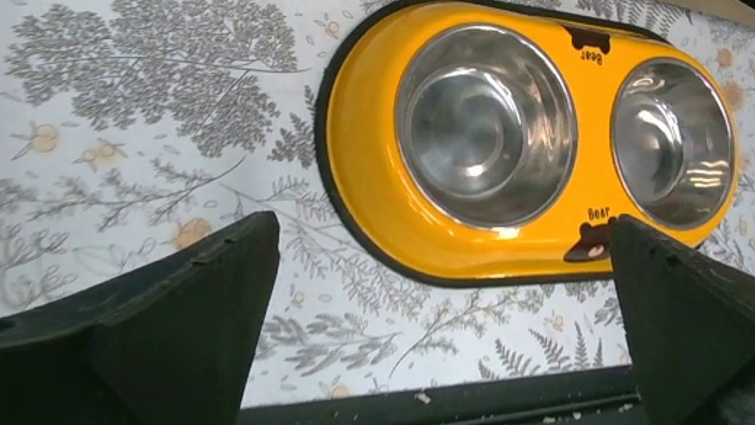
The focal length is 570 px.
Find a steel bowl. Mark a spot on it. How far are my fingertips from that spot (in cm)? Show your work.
Where the fingertips would meet: pixel (441, 223), depth ≈ 14.9 cm
Steel bowl: pixel (483, 106), depth ≈ 42.3 cm
Forward = object depth - fingertip depth = 42.3 - 14.9 = 27.4 cm
Right of the fingertips ≈ 2.8 cm
Down from the fingertips ≈ -5.1 cm
Straight-line distance = √(forward² + right² + down²) = √(27.4² + 2.8² + (-5.1)²) = 28.0 cm
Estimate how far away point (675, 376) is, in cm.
10.4
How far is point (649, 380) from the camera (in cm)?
11.8
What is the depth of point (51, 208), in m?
0.303
